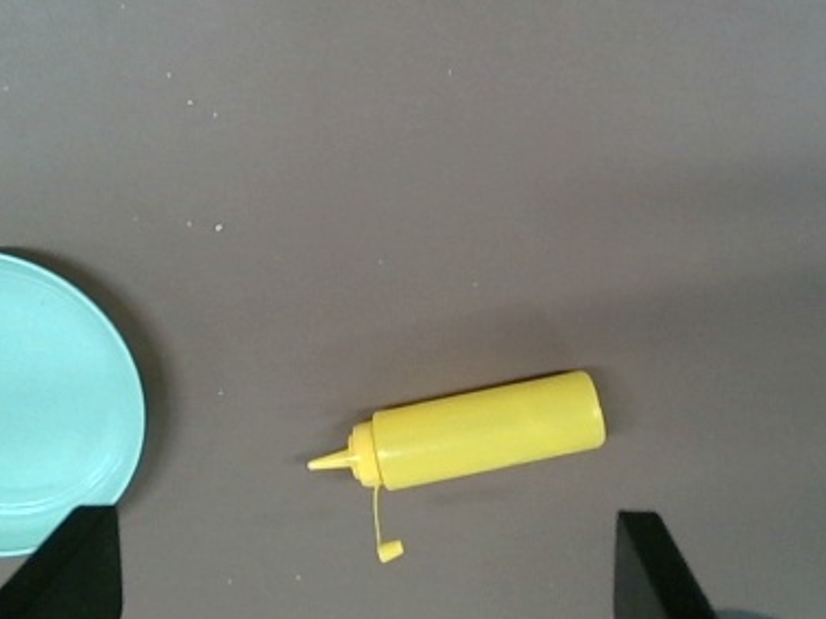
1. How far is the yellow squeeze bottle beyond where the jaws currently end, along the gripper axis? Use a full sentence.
The gripper's remaining advance to be level with the yellow squeeze bottle is 12.9 inches.
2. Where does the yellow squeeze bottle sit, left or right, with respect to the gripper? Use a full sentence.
To reach the yellow squeeze bottle, the hand has to go right.
